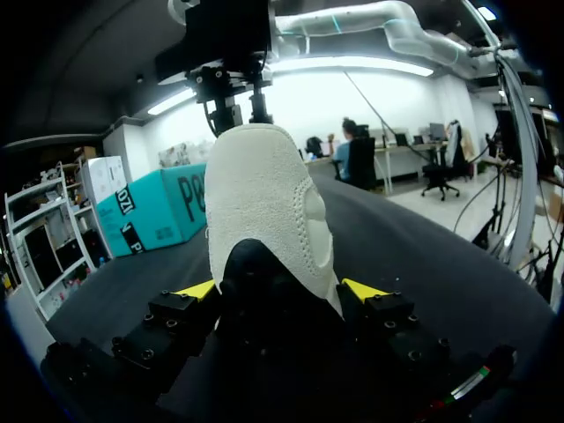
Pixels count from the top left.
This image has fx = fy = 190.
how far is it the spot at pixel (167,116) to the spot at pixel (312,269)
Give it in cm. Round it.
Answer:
416 cm
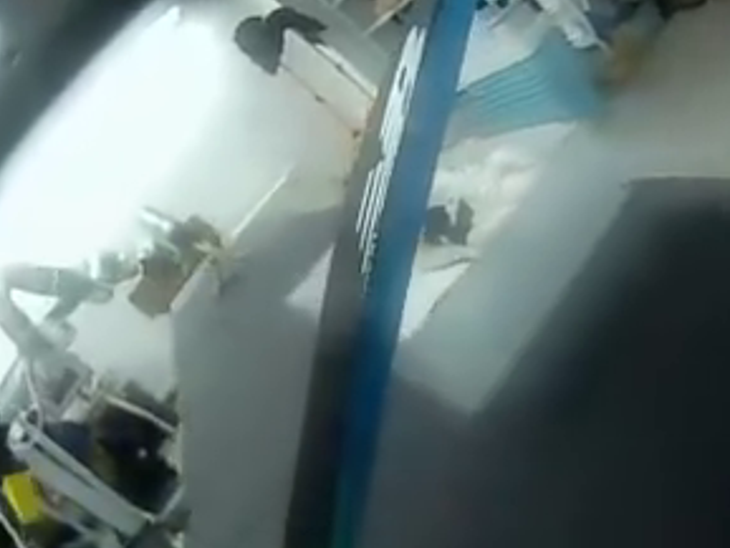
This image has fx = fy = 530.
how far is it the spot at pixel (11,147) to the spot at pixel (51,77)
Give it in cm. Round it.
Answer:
70 cm
